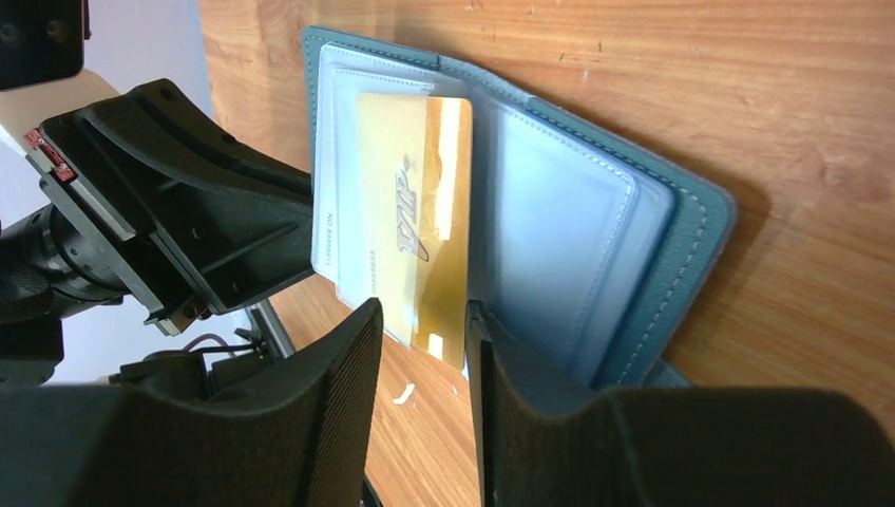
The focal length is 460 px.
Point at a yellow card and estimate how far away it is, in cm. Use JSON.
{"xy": [415, 129], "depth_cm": 14.4}
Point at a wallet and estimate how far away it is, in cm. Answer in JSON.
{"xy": [601, 226], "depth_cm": 10.3}
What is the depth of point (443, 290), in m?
0.151
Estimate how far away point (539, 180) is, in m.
0.118
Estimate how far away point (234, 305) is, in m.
0.211
